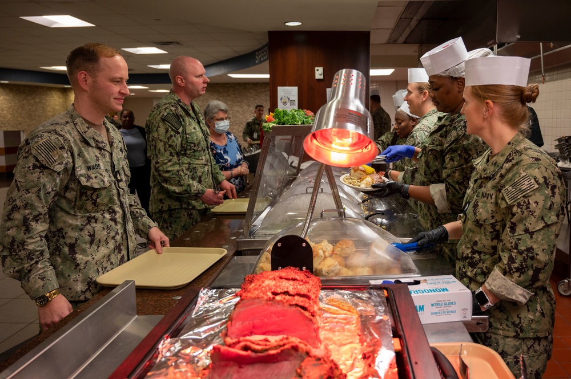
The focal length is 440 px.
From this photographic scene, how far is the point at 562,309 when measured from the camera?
3730 mm

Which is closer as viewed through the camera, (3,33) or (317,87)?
(317,87)

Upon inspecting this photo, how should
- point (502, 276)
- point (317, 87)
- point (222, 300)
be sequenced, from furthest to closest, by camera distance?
1. point (317, 87)
2. point (502, 276)
3. point (222, 300)

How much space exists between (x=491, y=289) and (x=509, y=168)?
45cm

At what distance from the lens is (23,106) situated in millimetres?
15805

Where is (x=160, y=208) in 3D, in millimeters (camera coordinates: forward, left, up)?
(3207, 911, -141)

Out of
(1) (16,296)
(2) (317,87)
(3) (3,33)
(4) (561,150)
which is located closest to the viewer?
(1) (16,296)

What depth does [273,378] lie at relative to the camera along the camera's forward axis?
79 centimetres

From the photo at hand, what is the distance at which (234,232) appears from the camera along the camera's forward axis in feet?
8.65

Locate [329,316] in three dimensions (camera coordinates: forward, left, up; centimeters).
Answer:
(109, -11, -32)

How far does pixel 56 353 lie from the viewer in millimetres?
983

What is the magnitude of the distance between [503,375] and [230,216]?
223 cm

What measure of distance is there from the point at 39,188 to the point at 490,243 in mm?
1760

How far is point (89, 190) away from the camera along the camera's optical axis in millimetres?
1905

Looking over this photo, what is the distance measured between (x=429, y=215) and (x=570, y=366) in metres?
1.42

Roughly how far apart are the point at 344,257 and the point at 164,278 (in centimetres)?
73

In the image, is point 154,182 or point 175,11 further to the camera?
point 175,11

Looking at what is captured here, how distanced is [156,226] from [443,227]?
4.73 feet

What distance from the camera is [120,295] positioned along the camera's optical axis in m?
1.31

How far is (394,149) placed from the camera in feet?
9.70

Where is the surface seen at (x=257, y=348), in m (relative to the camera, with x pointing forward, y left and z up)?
(0.81, 0.05, -0.29)

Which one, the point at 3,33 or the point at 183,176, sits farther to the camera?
the point at 3,33

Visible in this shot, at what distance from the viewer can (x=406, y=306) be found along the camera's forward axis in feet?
3.42
